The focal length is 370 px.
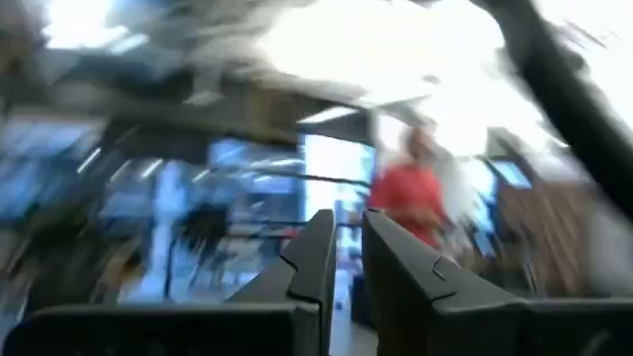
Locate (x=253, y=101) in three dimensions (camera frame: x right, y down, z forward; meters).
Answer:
(-0.586, -0.715, 3.440)

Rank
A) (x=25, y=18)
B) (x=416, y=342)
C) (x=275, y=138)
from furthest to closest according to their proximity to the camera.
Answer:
(x=275, y=138) > (x=25, y=18) > (x=416, y=342)

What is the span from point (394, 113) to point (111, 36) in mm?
2519

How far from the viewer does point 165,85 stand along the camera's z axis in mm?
3150

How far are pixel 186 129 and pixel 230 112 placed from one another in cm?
41.6

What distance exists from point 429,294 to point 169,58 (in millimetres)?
3387

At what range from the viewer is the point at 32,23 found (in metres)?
2.559

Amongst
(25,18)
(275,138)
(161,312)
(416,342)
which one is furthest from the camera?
(275,138)

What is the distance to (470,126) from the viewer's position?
324.3 centimetres

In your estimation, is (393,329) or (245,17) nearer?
(393,329)

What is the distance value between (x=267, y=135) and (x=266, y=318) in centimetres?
344.0

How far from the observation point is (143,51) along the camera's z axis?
3.002 metres

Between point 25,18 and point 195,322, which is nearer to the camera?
point 195,322

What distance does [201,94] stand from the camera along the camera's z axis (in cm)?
328.8

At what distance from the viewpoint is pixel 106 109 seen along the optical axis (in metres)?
2.933

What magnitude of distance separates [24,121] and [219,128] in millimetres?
1402

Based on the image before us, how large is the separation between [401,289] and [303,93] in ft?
11.915

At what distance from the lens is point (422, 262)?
7.3 centimetres

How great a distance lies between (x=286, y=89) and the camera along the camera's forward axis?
3.549m

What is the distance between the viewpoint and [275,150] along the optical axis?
135.33 inches

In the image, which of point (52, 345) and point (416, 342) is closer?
point (52, 345)

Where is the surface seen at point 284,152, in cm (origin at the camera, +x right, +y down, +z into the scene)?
(-30.1, -24.1, 346.7)

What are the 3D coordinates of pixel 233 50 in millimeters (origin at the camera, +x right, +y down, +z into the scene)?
(-705, -1080, 3104)
